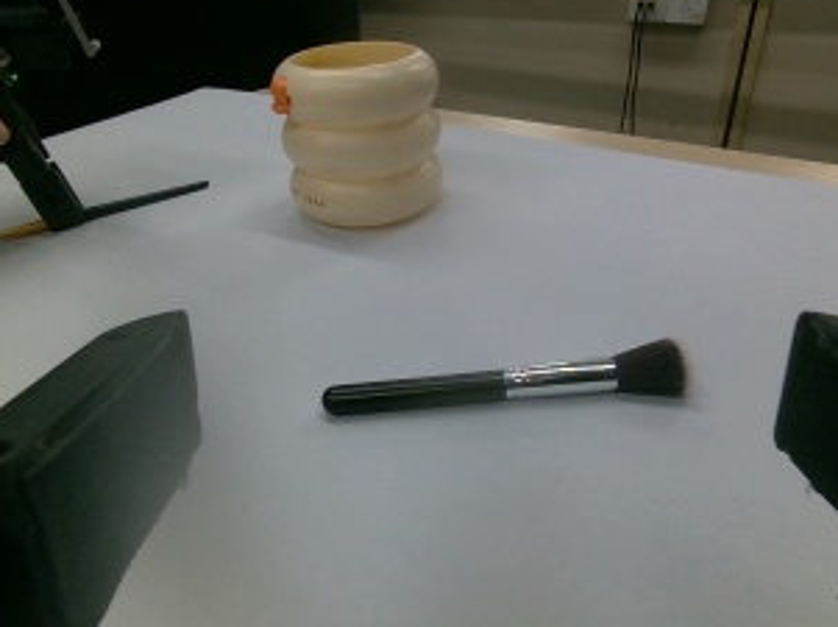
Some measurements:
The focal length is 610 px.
How far into the scene is the makeup brush, counting from the camera?
(A) 9.6 inches
(B) 14.5 inches
A
Determine whether the cream holder at column 354, row 90 is narrower than 2 inches.
(A) No
(B) Yes
A
Quick one: depth of the cream holder at column 354, row 90?
(A) 28.7 inches
(B) 13.2 inches
B
